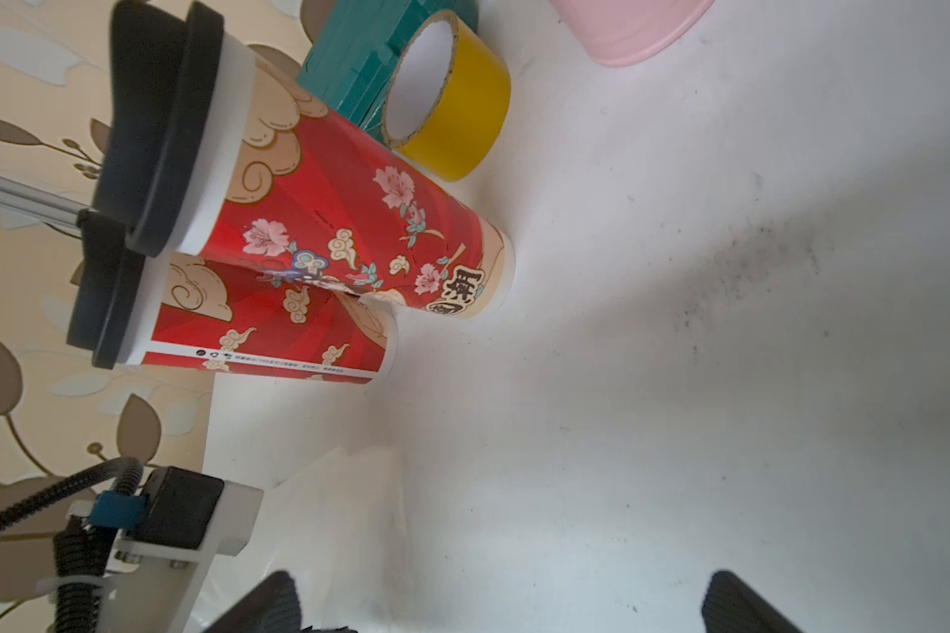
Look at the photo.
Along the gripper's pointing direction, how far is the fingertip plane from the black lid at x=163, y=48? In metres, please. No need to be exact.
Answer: Roughly 0.10 meters
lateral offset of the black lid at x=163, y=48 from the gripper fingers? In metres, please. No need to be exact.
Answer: Left 0.11 meters
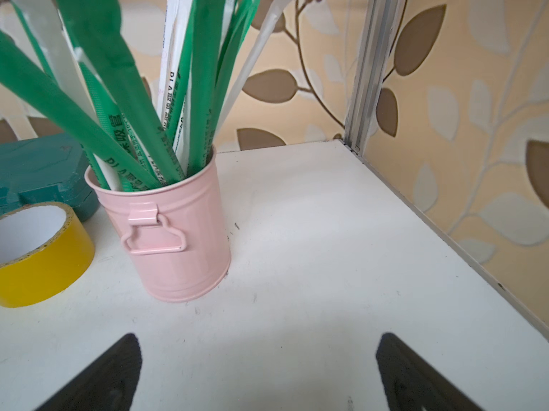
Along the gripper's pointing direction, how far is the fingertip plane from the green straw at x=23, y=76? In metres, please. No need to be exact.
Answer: Roughly 0.04 meters
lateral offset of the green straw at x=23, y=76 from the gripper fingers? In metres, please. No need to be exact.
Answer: Left 0.09 meters
